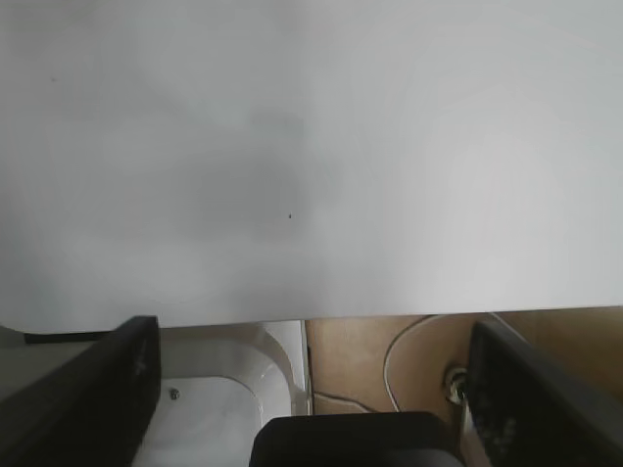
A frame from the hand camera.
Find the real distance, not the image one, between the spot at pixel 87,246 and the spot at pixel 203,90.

3.7 in

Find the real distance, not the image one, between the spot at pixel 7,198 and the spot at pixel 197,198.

3.5 in

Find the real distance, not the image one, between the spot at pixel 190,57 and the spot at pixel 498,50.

5.5 in

